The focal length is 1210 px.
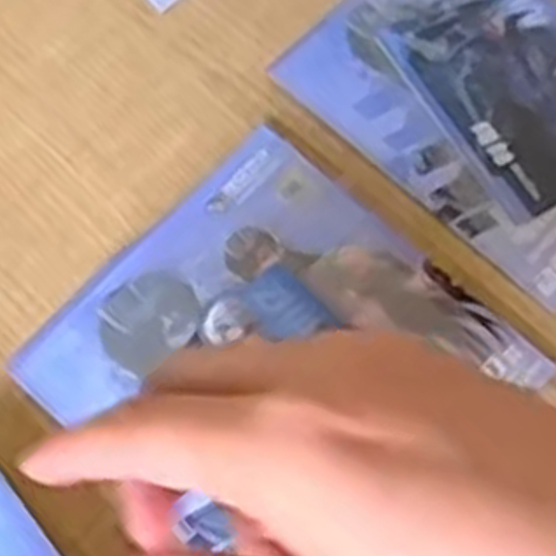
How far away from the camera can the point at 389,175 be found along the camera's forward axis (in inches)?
17.62

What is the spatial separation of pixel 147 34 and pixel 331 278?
125 mm

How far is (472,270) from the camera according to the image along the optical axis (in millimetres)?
440

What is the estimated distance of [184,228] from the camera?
43.1 cm

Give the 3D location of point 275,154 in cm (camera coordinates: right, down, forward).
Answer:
(-0.1, -4.5, 44.0)

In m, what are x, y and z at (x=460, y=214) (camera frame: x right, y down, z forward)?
(0.065, -0.023, 0.442)

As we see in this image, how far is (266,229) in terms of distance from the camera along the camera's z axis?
0.43 metres

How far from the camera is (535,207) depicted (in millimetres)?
442

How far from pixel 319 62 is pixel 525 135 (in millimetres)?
80

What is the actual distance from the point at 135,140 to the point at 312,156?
0.07 metres

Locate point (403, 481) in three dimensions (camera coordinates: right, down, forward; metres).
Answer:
(0.027, 0.045, 0.274)

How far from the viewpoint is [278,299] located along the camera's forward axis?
0.42m

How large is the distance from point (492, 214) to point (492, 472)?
0.18 metres

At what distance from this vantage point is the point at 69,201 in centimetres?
44.0

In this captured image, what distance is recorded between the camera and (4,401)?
0.41 m

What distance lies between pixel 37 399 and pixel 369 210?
135mm

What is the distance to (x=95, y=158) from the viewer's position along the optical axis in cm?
44.7
